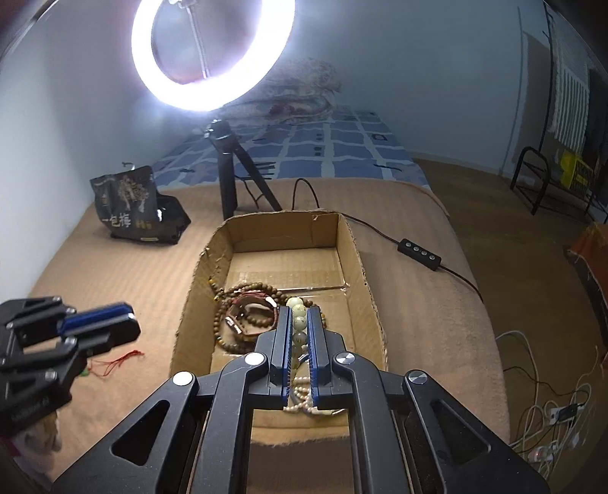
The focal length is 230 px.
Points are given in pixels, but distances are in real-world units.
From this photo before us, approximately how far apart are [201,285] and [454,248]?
1.262ft

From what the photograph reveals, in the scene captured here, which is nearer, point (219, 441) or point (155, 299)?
point (219, 441)

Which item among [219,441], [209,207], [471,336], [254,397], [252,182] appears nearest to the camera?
[219,441]

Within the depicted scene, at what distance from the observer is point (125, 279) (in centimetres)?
32.4

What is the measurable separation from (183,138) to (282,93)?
22.23 inches

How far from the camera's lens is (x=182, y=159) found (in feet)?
2.495

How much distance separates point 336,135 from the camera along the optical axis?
81.3cm

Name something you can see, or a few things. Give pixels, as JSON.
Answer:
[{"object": "glaring ring light", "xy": [213, 57]}, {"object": "cable remote", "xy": [419, 255]}]

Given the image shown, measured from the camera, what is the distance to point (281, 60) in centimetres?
76.3

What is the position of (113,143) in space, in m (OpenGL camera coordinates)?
(-0.681, 0.401, -0.582)

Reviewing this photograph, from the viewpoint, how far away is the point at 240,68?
7.96 inches

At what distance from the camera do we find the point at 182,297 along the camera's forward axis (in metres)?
0.295

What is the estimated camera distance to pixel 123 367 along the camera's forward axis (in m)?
0.212

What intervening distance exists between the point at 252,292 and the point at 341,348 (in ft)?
0.636

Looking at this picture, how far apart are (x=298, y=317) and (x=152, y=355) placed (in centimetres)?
23.1

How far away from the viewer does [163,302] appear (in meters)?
0.289

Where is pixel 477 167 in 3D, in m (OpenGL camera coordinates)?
(1.380, 0.659, -1.332)

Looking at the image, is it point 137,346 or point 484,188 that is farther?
point 484,188
